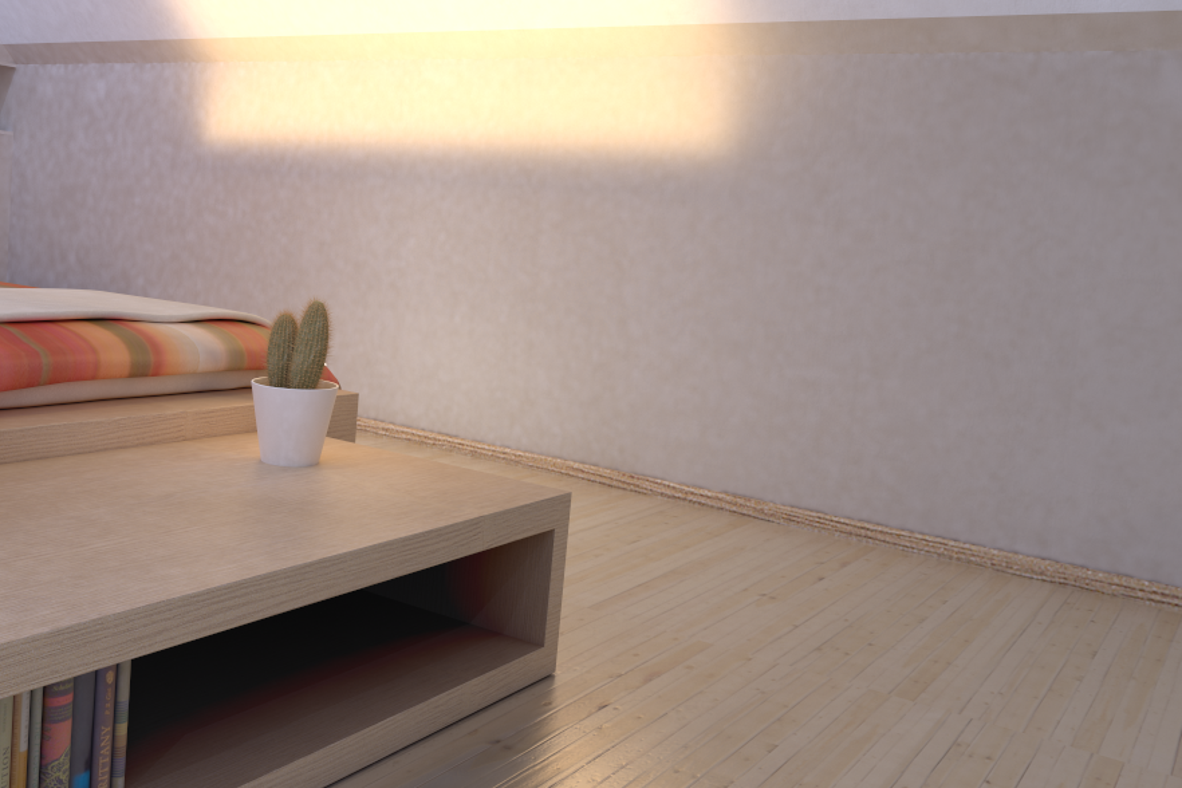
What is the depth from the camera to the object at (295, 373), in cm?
197.4
